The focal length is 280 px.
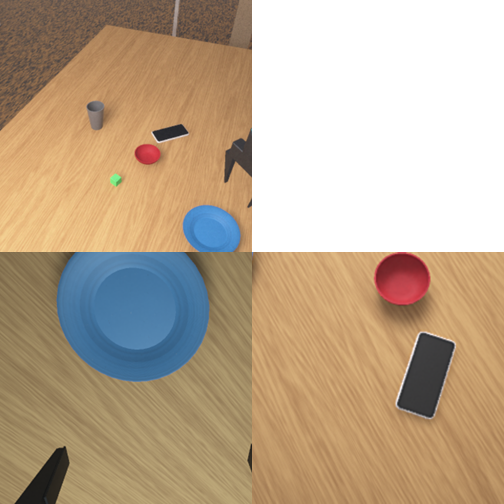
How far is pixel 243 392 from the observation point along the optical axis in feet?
1.223

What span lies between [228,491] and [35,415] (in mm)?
341

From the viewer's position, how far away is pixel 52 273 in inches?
13.28

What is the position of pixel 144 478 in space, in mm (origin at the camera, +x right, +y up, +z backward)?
(32, -172, -476)

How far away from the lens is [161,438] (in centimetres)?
43.1

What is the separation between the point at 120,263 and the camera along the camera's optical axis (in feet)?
1.029

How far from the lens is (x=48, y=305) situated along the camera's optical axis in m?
0.356

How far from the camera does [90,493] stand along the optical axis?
509mm

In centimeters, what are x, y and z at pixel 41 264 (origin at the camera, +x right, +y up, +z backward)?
(-9.3, 12.7, -33.4)

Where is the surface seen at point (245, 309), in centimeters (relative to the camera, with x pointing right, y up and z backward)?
(14.3, 8.2, -32.1)

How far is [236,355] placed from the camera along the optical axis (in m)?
0.350

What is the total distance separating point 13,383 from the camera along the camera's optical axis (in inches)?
16.43

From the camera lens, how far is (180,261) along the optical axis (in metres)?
0.292
